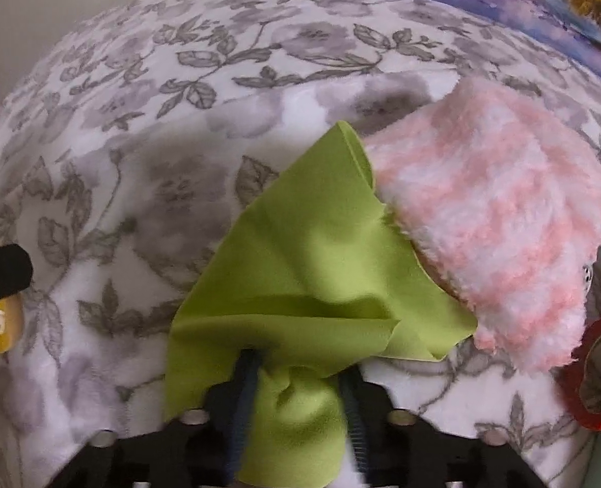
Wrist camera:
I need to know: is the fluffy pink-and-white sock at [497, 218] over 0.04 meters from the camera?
yep
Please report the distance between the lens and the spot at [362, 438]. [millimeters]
71 millimeters
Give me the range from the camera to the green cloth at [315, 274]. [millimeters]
106 millimeters
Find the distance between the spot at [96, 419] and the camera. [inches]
4.5 inches
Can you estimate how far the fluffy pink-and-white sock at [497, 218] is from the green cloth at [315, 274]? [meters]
0.063 meters
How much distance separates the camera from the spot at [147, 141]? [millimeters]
169 millimeters
